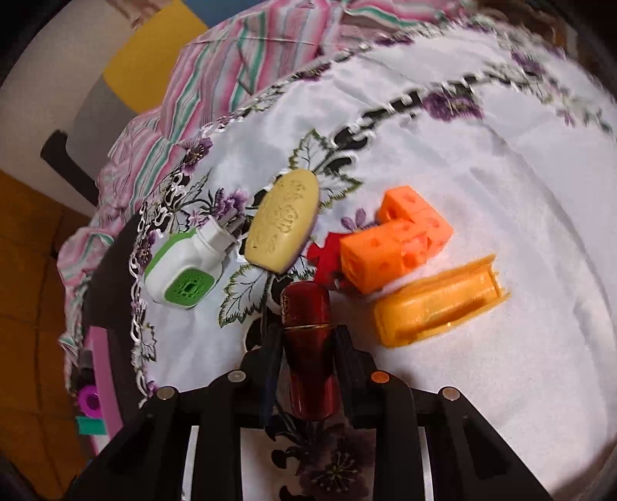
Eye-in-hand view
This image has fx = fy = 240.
Q: please estimate depth for the dark red cylinder at (306, 308)
Answer in cm.
A: Along the camera's viewing axis, the dark red cylinder at (306, 308) is 11.2 centimeters out.
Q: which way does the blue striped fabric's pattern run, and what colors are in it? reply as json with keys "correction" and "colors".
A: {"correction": "the striped fabric is mostly pink, not blue, and its stripes run lengthwise along the folds", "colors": ["pink", "white", "green"]}
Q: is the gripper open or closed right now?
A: it's partly closed, with its two black fingers on either side of a dark red cylinder.
Q: Depth estimate for the white embroidered cloth at (501, 192), please. Answer in cm.
A: The white embroidered cloth at (501, 192) sits 10.6 centimeters from the camera.
Q: what is distance of the orange-yellow case at (435, 304) to the camera
Answer in cm.
A: In this image, the depth of the orange-yellow case at (435, 304) is roughly 10.8 centimeters.
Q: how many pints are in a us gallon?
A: 8 pints
Q: Distance, the dark red cylinder at (306, 308) to the white embroidered cloth at (501, 192), in cm?
A: The vector from the dark red cylinder at (306, 308) to the white embroidered cloth at (501, 192) has a length of 14.0 centimeters.
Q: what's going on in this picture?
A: a black two-fingered gripper is at a dark red cylinder on a white floral cloth, with a yellow soap-like bar, a white and green plastic item, some orange blocks and an orange-yellow holder nearby.
